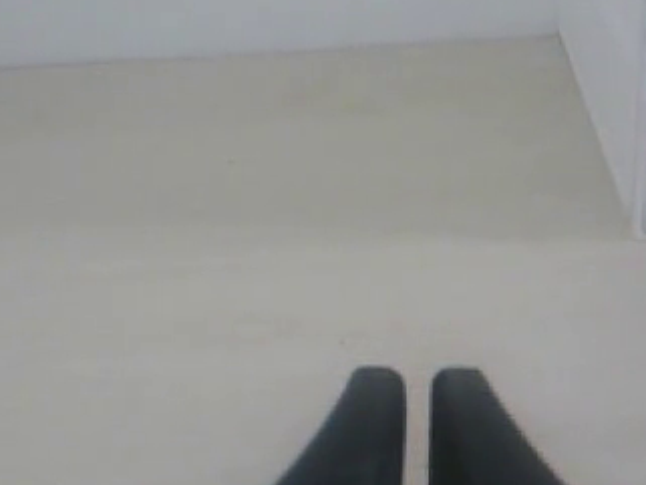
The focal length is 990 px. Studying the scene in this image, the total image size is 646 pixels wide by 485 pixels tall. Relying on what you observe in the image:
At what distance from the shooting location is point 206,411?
40.3 centimetres

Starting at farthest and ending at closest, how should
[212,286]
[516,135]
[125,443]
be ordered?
[516,135] > [212,286] > [125,443]

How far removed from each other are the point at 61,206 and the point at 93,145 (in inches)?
2.62

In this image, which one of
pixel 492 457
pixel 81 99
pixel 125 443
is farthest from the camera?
pixel 81 99

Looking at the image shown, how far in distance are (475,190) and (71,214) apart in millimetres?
214

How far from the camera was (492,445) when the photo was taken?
0.09m

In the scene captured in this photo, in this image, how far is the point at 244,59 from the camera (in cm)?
69.1

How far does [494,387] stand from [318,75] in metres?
0.32

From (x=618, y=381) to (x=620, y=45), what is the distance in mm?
166

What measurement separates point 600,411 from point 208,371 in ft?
0.53

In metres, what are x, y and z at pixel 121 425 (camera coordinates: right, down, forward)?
(-0.078, 0.071, 0.403)

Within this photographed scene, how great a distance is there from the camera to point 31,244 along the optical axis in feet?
1.72

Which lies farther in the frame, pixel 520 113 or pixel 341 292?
pixel 520 113

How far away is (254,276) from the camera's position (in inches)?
18.70

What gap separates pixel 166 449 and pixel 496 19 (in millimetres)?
400

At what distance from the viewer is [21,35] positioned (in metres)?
0.70

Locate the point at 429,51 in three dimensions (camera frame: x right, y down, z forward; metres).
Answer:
(0.073, -0.131, 0.671)

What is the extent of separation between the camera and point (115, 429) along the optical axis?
401 mm

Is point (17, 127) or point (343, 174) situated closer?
point (343, 174)

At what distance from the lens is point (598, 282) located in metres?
0.44

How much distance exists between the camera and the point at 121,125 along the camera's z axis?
2.052 feet

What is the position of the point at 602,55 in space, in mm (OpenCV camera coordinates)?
(146, -98, 504)

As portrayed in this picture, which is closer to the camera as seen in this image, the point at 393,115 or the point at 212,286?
the point at 212,286
